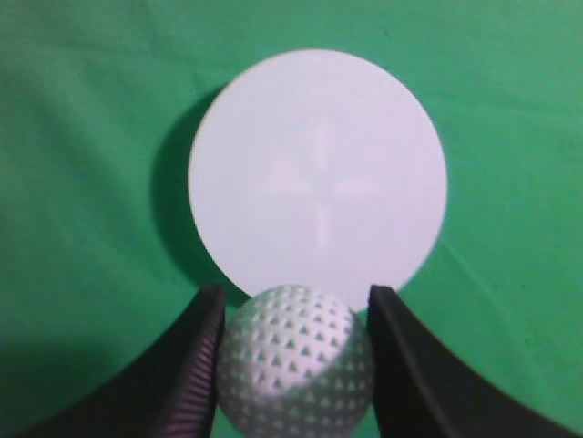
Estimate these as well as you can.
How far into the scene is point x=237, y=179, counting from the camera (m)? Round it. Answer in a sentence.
Looking through the camera, point x=237, y=179 is about 0.21 m away.
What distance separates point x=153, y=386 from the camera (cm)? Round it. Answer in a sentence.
From the viewpoint of this photo, point x=153, y=386 is 7 cm away.
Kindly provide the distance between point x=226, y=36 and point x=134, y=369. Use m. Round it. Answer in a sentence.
The estimated distance from point x=134, y=369 to point x=226, y=36 is 0.18 m.
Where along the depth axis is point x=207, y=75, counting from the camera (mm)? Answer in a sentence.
The distance between the lens and point x=207, y=75 is 222 mm.
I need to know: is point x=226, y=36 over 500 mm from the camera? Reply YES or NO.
NO
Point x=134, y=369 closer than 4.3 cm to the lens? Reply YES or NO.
NO
